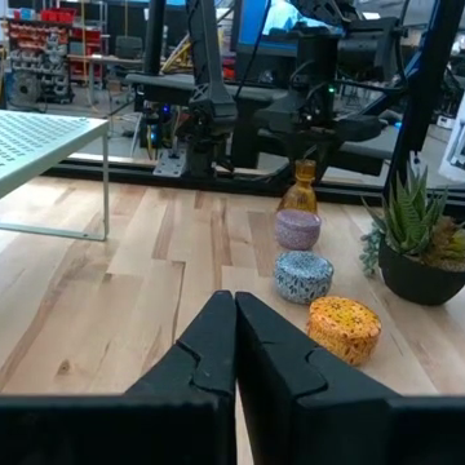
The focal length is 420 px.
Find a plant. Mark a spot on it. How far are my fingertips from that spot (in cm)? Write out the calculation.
Where the fingertips would meet: at (234, 308), depth ≈ 11.0 cm
Plant: at (423, 234), depth ≈ 43.9 cm
Forward = object depth − fingertip depth = 43.9 − 11.0 = 32.9 cm
Right of the fingertips ≈ 22.9 cm
Down from the fingertips ≈ -2.0 cm
Distance = √(forward² + right² + down²) = √(32.9² + 22.9² + (-2.0)²) = 40.1 cm
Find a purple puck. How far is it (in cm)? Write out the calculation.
Location: (297, 224)
Opposite edges: (275, 228), (319, 232)
Span in the image = √((319 − 275)² + (232 − 228)²) = 44 px
Real span ≈ 5.9 cm
Depth = focal length × real span ÷ span in the image = 420 × 5.9 ÷ 44 = 56.3 cm
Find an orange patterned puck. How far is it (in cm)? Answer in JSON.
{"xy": [342, 323], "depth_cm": 36.2}
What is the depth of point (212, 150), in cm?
77.2
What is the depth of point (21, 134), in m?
0.390
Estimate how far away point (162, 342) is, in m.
0.389
